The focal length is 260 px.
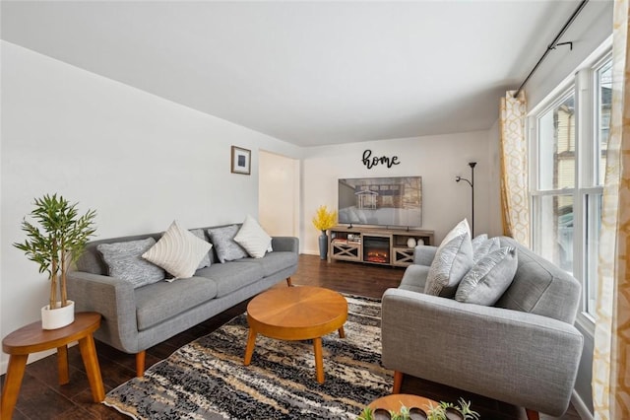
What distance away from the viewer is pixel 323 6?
1.45 meters

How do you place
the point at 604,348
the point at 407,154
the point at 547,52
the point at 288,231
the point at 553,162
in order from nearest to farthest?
1. the point at 604,348
2. the point at 547,52
3. the point at 553,162
4. the point at 407,154
5. the point at 288,231

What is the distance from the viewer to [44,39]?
1763 millimetres

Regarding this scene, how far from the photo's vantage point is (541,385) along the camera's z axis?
1.14 meters

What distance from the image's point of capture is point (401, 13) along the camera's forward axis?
4.95 feet

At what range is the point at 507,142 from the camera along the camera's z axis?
2.48m

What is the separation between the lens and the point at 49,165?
77.9 inches

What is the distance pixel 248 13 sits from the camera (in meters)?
1.50

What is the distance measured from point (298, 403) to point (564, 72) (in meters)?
2.62

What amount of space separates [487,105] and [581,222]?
198 cm

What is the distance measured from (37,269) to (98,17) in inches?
71.0

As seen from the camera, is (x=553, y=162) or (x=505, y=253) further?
(x=553, y=162)

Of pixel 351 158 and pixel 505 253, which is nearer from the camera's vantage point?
pixel 505 253

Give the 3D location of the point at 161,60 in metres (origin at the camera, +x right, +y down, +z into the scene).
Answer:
(-1.19, -1.16, 2.02)

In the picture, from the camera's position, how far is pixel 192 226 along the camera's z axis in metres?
3.14

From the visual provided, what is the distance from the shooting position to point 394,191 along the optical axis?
4.54 metres

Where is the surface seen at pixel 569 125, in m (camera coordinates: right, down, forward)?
(1.78, -0.59, 1.82)

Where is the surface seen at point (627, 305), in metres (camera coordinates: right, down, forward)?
(0.94, 0.29, 0.78)

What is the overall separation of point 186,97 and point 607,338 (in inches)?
135

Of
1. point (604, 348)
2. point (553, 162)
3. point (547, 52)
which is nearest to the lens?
point (604, 348)

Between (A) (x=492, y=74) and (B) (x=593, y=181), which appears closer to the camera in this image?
(B) (x=593, y=181)

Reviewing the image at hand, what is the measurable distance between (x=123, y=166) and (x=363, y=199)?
3561 millimetres

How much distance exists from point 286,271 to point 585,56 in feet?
10.00
